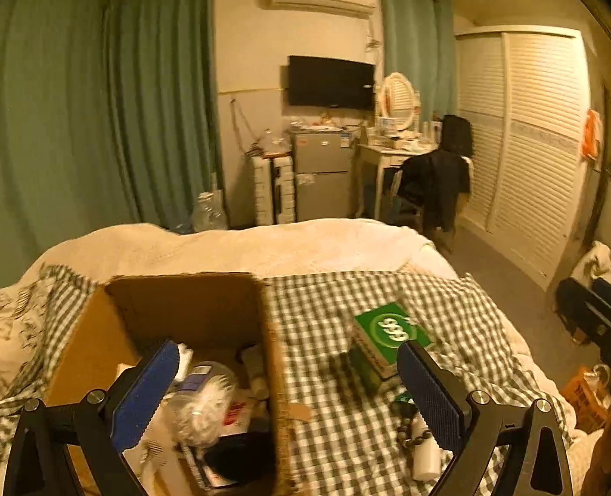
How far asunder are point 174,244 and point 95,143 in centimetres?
166.9

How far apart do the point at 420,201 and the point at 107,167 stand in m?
2.338

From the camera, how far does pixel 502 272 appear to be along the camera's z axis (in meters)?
1.657

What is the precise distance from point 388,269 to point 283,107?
1830 millimetres

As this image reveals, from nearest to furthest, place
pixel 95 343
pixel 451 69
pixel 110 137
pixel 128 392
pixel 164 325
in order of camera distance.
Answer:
pixel 128 392 → pixel 95 343 → pixel 164 325 → pixel 110 137 → pixel 451 69

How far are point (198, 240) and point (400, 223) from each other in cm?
196.0

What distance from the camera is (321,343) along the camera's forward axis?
0.390 metres

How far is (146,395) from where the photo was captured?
0.069 metres

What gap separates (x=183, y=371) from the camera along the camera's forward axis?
0.800 ft

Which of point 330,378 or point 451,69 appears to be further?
point 451,69

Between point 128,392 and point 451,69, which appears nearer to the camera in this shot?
point 128,392

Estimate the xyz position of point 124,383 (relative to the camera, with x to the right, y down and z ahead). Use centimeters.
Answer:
(-5.9, 4.4, 6.3)

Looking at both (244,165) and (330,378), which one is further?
(244,165)

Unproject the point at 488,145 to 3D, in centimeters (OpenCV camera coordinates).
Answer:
(168.1, -96.4, 187.3)

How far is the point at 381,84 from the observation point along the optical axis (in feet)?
6.245

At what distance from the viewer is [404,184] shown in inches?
66.96

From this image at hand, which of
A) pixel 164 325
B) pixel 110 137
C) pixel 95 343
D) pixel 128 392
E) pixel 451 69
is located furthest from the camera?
pixel 451 69

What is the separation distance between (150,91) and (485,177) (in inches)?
117.54

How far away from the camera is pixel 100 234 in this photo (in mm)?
524

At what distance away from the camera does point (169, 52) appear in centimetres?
148.4

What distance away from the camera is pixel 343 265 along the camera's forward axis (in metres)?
0.549

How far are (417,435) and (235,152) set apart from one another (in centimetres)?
215.1

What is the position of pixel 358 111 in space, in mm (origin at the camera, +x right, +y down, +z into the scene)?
(466, -1170, 2030)
